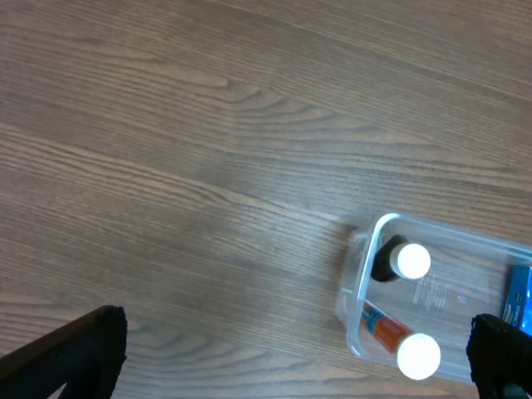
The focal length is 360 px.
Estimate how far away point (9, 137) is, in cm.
37.7
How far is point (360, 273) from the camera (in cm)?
32.3
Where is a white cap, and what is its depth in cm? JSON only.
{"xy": [419, 348], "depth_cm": 27.1}
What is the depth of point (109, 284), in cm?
37.7
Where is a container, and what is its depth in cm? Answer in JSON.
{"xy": [433, 303], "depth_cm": 42.4}
